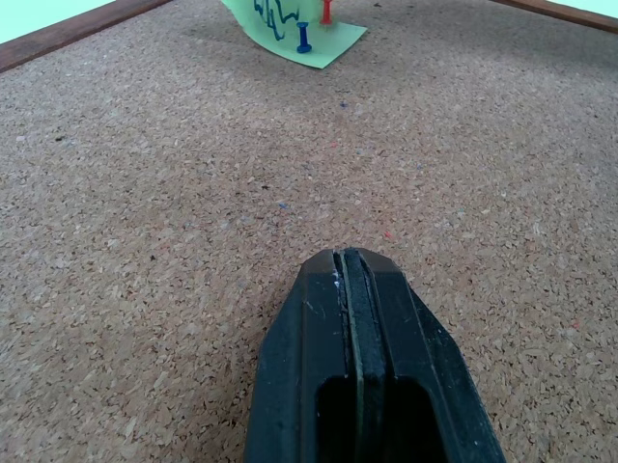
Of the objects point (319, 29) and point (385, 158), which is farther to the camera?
point (319, 29)

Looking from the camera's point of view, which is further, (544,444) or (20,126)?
(20,126)

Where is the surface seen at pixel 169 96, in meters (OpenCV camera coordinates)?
(-0.058, -0.057, 0.155)

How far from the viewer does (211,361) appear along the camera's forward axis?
3.52 inches

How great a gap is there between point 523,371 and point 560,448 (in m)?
0.017

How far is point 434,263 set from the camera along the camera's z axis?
111 millimetres

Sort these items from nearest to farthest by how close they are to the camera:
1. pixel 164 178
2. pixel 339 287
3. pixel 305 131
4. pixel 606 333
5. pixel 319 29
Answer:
pixel 339 287 < pixel 606 333 < pixel 164 178 < pixel 305 131 < pixel 319 29

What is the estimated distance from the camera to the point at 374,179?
0.132m

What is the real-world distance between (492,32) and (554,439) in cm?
21.4

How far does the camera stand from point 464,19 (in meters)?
0.222

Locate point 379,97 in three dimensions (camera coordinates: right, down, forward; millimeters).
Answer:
(31, -59, 164)

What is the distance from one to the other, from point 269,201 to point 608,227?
0.113 m

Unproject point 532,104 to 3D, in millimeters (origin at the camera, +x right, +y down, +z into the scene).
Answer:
(101, -58, 169)

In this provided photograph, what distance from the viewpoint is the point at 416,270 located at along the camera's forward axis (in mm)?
109

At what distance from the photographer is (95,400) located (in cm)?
8.2

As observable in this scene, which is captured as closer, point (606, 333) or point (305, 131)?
point (606, 333)

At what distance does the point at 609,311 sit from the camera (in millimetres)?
104

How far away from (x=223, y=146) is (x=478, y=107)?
111 millimetres

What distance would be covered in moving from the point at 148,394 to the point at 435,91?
0.162m

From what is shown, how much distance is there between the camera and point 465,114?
16.0cm

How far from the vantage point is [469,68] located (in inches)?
7.32

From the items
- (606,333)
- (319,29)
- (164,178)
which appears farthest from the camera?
(319,29)

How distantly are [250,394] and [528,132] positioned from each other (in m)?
0.148
